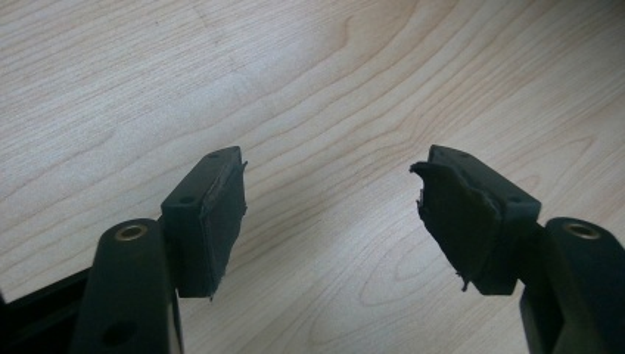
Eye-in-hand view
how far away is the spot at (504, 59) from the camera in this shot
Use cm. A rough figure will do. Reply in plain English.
The camera sees the spot at (504, 59) at a depth of 19 cm.

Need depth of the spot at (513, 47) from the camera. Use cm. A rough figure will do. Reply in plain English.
The spot at (513, 47) appears at a camera distance of 19 cm.

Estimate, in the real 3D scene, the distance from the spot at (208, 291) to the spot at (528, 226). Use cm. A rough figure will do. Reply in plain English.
From the spot at (208, 291) to the spot at (528, 226) it is 8 cm.

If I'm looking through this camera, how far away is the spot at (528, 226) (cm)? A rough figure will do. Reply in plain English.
The depth of the spot at (528, 226) is 7 cm.

